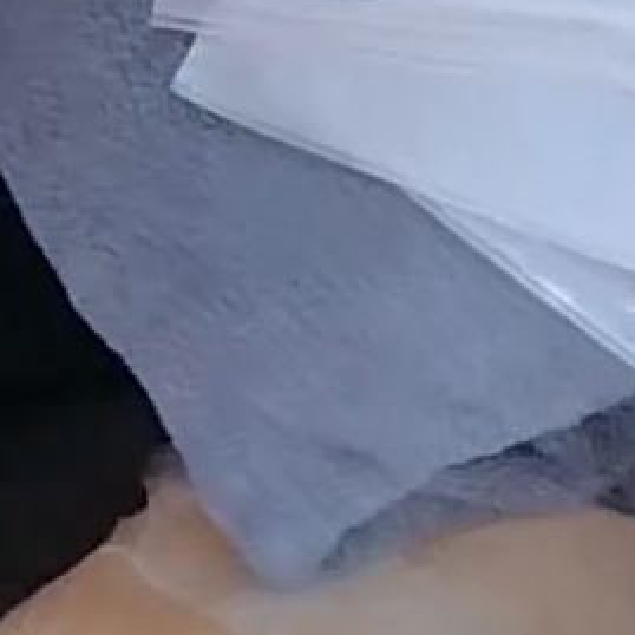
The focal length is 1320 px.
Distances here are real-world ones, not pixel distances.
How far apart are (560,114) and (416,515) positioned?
22.1 cm

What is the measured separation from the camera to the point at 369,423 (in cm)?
63.4

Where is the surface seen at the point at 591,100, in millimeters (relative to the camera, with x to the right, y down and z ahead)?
(122, -97, 578)

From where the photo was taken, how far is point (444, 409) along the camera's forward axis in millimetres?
629

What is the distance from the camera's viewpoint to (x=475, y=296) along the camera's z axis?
1.962 ft

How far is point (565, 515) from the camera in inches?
26.84

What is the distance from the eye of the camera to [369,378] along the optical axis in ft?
2.048

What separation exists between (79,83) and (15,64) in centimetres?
5.1

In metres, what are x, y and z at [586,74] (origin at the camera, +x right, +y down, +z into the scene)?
(0.120, -0.108, 0.575)

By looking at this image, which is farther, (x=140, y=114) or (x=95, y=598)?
(x=95, y=598)

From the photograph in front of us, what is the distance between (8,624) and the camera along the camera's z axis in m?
0.714

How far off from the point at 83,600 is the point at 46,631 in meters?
0.023

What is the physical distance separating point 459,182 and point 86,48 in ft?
0.625

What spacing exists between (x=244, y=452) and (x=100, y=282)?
10.7 centimetres

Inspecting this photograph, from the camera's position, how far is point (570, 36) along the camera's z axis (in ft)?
1.874

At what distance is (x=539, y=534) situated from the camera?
677mm

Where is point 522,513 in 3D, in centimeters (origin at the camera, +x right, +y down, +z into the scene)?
(10.5, 10.0, 68.4)

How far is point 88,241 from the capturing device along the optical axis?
65.3cm

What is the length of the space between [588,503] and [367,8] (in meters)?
0.282
